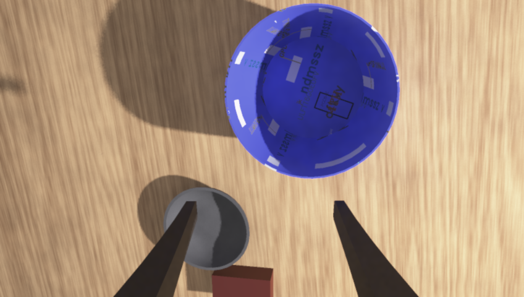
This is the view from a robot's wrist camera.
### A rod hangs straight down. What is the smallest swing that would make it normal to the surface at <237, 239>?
41 degrees

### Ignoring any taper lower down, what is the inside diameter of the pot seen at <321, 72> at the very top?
0.12 m

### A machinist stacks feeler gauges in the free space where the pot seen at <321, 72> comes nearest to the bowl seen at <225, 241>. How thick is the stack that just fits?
0.07 m

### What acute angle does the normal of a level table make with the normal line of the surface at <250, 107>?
76 degrees

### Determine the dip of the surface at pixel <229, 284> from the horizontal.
0 degrees

